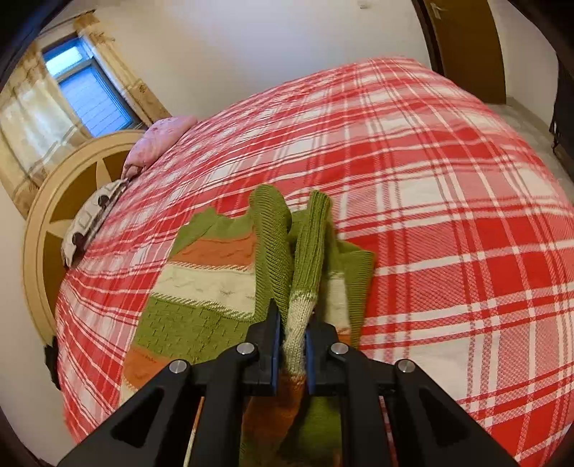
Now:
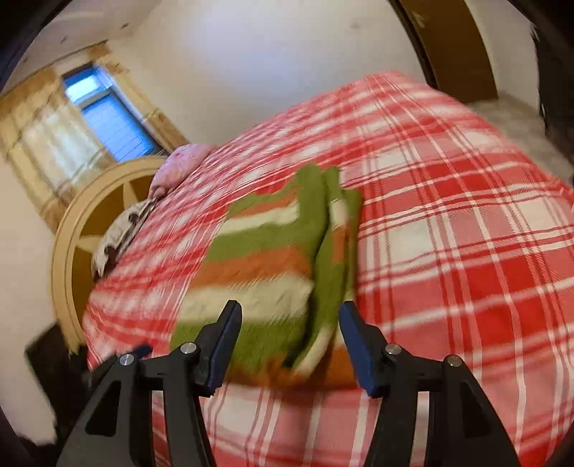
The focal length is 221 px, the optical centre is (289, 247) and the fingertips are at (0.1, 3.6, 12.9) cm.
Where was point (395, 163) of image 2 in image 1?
[428, 201]
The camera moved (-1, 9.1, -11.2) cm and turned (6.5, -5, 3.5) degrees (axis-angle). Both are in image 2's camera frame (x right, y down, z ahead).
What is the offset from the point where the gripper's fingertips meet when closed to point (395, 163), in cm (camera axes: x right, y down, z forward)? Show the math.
Same point in image 1: (428, 201)
Lens distortion: large, but it has little effect on this depth
Corrected for the turn = (428, 201) rotated by (-6.5, 5, -3.5) degrees = (451, 215)
Shift in x = 451 - 395 = 56 px
Pixels from centre = 451 - 289 = 162 px
Depth = (focal length * move right - pixels from centre * move ahead) / shift = (221 * (-1) - 162 * (-11.2)) / 56 = (-221 - (-1814.4)) / 56 = 1593.4 / 56 = 28.5 cm
Right of the camera ~ 15.9 cm
Down from the camera ~ -12.4 cm
From the fingertips = (right, down, depth) - fingertips = (15.9, -12.4, 28.5) - (0.1, 3.6, 12.9) = (15.8, -16.0, 15.6) cm
Is that point where the fingertips would close? no
